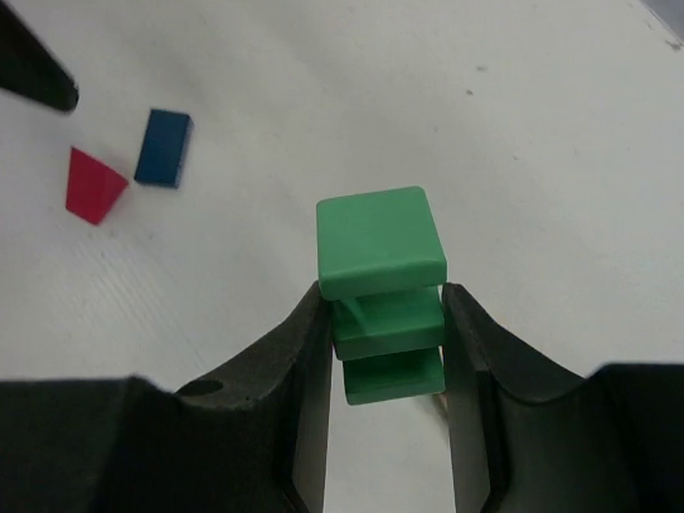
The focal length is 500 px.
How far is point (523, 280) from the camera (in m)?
0.396
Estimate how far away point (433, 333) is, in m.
0.128
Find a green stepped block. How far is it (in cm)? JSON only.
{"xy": [378, 324], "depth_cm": 12.7}
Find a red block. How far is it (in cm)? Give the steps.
Position in the image: (98, 185)
Edge pixels: (73, 213), (101, 162)
Span in pixels = √((101 − 73)² + (213 − 162)²) = 58 px
Physical span ≈ 4.4 cm
Distance = focal length × physical span / span in pixels = 500 × 4.4 / 58 = 37.9 cm
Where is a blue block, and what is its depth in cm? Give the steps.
Position in the image: (168, 131)
Edge pixels: (155, 184), (172, 113)
Span in pixels = √((172 − 155)² + (184 − 113)²) = 73 px
Physical span ≈ 5.8 cm
Distance = focal length × physical span / span in pixels = 500 × 5.8 / 73 = 39.7 cm
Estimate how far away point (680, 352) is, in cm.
39.4
